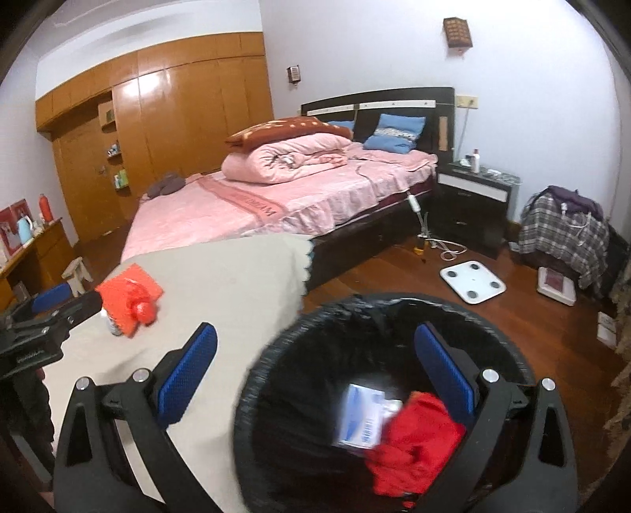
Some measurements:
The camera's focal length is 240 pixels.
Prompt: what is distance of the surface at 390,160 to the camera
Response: Roughly 1423 mm.

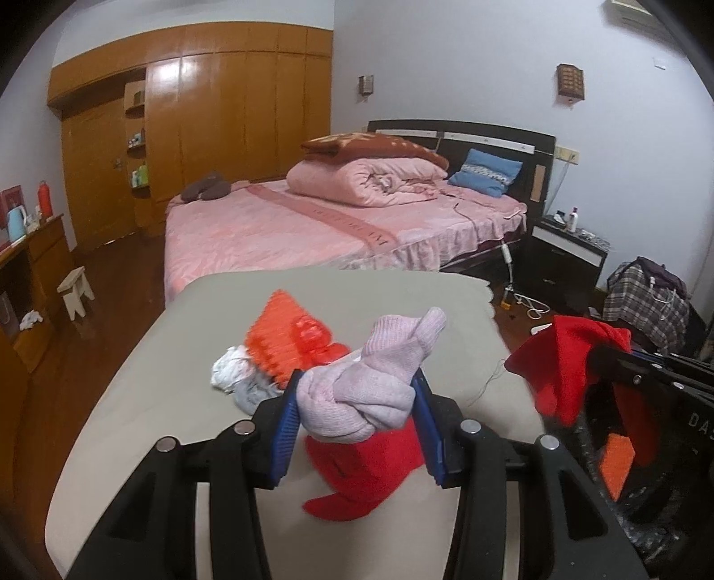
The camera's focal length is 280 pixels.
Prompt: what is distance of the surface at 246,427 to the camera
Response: Roughly 74 mm.

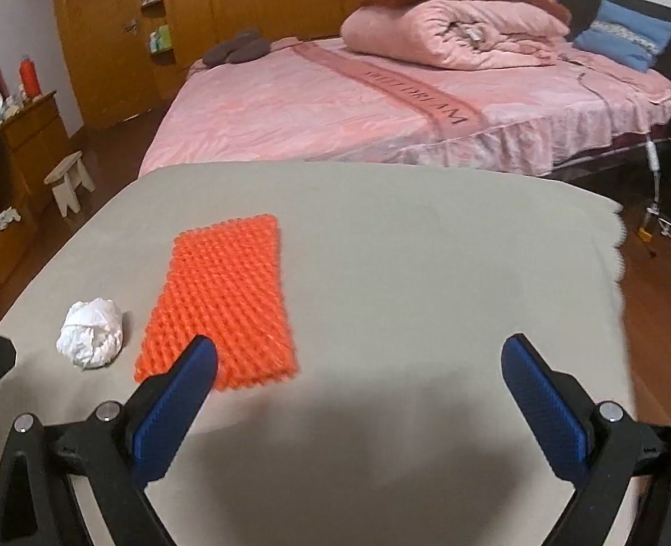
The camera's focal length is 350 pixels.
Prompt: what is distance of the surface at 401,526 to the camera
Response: Roughly 128 mm.

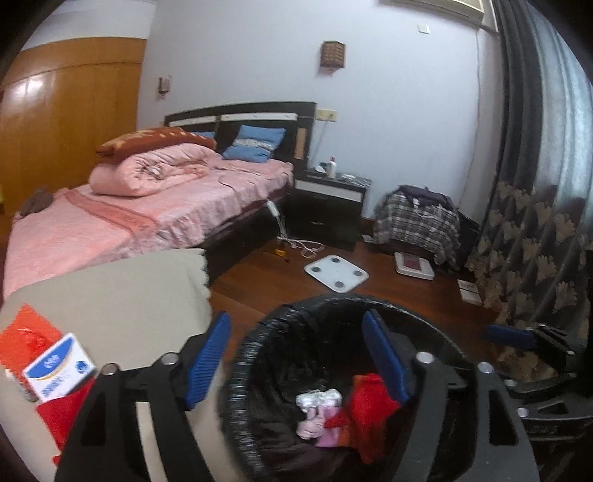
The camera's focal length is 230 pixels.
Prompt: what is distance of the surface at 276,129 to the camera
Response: Roughly 1620 mm.

